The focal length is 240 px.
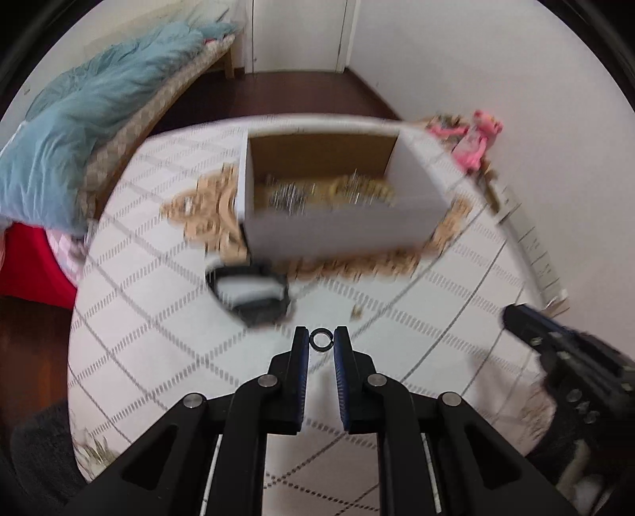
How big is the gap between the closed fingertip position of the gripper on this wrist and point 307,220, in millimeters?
84

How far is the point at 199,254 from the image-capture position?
22.1 centimetres

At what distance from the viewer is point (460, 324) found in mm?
213

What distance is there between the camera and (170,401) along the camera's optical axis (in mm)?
153

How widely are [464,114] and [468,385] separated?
1.000m

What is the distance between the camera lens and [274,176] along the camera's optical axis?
0.886 ft

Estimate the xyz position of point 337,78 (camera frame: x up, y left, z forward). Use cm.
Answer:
(171.4, -16.4, 168.8)

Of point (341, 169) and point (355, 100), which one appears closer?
point (341, 169)

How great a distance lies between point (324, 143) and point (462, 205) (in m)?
0.213

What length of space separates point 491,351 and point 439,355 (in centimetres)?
7.1

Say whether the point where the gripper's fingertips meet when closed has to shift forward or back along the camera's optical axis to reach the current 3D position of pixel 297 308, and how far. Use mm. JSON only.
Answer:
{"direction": "forward", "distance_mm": 76}

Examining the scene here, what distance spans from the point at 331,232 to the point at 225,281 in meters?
0.105

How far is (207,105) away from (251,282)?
5.573 ft

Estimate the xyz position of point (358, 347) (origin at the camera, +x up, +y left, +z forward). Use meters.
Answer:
(-0.065, -0.033, 0.195)

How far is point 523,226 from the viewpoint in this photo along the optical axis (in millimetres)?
567

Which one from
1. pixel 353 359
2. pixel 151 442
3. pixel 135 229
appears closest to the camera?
pixel 151 442

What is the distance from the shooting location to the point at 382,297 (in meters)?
0.219

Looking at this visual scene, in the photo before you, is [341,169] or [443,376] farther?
[341,169]

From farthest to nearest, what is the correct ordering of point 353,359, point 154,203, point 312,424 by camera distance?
point 154,203, point 312,424, point 353,359

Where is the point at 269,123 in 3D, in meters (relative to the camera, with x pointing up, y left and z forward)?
(0.245, 0.083, 0.349)

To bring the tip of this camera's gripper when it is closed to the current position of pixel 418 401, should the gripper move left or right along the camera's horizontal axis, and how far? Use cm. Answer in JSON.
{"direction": "right", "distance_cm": 3.1}

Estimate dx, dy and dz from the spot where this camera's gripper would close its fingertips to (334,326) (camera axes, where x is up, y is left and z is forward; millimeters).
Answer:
(-13, -13, 71)

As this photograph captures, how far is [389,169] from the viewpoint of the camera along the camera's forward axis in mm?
283

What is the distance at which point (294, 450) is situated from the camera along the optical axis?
0.149 metres

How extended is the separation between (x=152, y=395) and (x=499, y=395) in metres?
0.331

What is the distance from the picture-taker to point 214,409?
0.060m

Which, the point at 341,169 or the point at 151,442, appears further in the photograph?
the point at 341,169
